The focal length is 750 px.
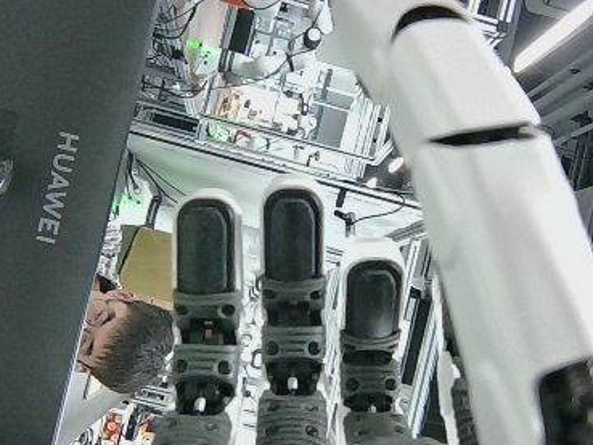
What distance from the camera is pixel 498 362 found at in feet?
0.285

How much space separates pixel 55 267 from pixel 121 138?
13.5cm

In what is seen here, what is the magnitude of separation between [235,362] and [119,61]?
564mm

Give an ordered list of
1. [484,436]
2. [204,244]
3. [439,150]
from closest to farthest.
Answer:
[484,436] < [439,150] < [204,244]

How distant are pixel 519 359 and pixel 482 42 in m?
0.058

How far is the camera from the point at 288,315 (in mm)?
206

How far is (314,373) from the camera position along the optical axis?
0.657ft

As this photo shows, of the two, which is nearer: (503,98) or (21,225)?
(503,98)

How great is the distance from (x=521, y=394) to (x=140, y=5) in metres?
0.688

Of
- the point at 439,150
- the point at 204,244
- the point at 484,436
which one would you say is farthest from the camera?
the point at 204,244

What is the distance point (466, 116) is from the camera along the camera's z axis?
4.03 inches

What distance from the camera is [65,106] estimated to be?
707 mm

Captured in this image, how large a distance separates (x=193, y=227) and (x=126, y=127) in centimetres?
53.1

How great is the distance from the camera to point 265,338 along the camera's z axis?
204mm

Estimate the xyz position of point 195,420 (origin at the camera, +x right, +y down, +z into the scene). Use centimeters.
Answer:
(-2.5, 4.8, 18.1)

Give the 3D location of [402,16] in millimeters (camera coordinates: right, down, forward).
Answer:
(19, -36, 131)

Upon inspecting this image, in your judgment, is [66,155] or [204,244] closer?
[204,244]

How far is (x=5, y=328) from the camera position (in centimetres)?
69.8

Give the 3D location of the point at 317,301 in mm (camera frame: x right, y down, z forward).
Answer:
(6, 22, 206)

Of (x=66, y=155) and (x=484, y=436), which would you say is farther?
(x=66, y=155)

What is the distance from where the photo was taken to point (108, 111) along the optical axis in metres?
0.708

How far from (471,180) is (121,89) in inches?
25.54

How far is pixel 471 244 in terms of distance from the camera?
9.6 centimetres
